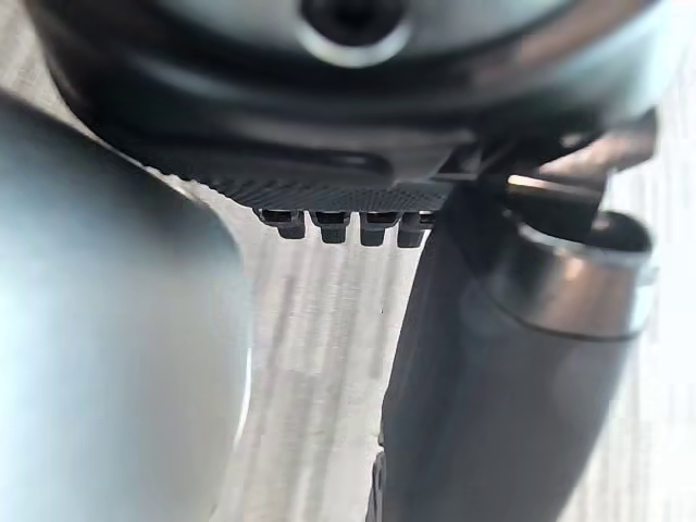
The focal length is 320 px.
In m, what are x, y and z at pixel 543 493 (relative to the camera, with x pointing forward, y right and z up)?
(0.057, 0.032, -0.038)

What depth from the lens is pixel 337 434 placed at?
2.062 ft

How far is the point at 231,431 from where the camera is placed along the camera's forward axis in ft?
0.32

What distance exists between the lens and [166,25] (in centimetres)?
4.1

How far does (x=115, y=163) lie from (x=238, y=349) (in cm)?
5.5

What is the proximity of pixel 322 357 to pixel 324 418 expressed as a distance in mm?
115

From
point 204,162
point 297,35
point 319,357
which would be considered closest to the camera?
point 297,35

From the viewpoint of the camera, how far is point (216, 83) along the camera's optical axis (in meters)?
0.05

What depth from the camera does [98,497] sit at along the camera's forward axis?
0.197ft

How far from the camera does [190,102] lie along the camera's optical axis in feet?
0.16

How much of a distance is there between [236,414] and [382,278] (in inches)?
23.87

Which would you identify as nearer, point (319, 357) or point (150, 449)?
point (150, 449)

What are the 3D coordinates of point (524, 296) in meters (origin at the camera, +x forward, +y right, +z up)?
(0.045, 0.023, -0.002)

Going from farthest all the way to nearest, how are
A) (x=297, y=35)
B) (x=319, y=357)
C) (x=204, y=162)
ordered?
(x=319, y=357) > (x=204, y=162) > (x=297, y=35)

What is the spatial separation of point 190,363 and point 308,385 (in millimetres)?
569

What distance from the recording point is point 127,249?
0.07m

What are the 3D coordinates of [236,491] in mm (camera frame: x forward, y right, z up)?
(550, -213, -360)

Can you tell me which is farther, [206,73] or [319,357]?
[319,357]

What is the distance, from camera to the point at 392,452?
0.07 meters

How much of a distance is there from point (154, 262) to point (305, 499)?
0.66 metres

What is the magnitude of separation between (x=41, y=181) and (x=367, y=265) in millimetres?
635

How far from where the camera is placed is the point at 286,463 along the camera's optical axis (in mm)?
587

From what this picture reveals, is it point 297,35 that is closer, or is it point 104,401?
point 297,35
